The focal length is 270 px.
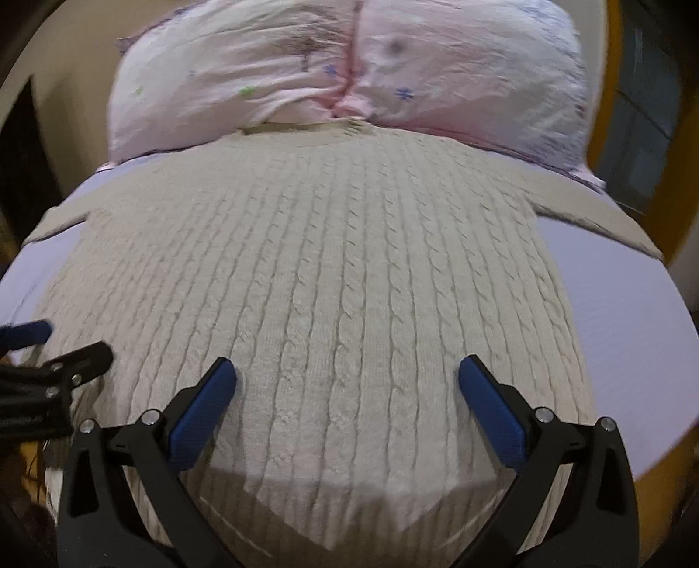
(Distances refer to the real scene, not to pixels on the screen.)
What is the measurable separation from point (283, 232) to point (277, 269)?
0.035 meters

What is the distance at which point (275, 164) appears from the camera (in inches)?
9.92

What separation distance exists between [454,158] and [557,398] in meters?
0.276

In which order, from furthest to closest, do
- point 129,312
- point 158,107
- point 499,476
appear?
point 158,107, point 129,312, point 499,476

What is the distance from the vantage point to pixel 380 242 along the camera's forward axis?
0.171 meters

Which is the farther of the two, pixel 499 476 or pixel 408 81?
pixel 408 81

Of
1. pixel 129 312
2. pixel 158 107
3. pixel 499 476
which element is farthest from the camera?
pixel 158 107

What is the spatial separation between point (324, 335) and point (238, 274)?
0.067 meters

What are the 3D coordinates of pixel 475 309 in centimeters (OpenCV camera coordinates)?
(6.8, 1.3, 13.8)

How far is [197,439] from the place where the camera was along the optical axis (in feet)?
0.221

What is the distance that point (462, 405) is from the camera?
0.104 meters

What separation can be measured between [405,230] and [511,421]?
0.141m

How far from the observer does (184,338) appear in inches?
4.70

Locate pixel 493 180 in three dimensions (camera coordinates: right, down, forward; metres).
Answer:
(0.152, -0.115, 0.246)

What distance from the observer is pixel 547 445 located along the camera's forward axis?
1.95 inches

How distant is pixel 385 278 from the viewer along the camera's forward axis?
15.1cm

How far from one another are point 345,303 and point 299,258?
44 millimetres

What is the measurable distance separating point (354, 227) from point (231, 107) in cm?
35.0

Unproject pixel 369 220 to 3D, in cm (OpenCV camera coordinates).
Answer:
(1.1, -4.7, 18.7)

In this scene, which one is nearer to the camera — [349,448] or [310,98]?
[349,448]

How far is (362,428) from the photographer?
0.099m

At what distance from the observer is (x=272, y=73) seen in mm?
303
